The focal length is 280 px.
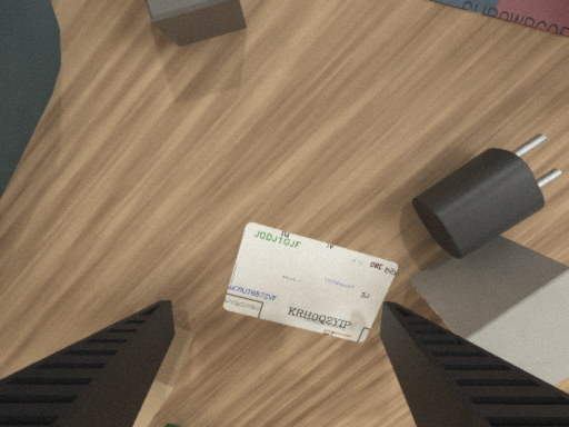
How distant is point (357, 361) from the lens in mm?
171

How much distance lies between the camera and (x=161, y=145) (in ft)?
0.43

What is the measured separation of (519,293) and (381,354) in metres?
0.09

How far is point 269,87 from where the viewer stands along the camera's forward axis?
0.413 ft

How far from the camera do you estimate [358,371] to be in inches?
6.80

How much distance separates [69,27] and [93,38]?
10 mm

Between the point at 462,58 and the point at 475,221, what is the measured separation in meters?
0.07

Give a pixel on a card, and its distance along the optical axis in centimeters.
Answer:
(307, 282), 15.3 centimeters

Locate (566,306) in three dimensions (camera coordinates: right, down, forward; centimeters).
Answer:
(10.9, 3.6, 10.7)

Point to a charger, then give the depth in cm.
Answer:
[482,199], 11.7 cm

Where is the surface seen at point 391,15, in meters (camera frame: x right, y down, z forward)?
(0.046, -0.085, 0.120)

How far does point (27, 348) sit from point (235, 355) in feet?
0.39

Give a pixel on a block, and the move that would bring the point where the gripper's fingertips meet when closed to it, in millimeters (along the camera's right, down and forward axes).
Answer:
(505, 304), offset (90, -10, -13)

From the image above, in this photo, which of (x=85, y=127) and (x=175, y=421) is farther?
(x=175, y=421)

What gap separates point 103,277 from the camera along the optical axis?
14.9 centimetres

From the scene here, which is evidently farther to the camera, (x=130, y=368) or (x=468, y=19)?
(x=468, y=19)

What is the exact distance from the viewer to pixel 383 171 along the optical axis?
0.454 ft

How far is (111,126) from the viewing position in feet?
0.42

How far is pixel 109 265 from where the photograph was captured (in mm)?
148

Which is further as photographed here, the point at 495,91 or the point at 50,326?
the point at 50,326
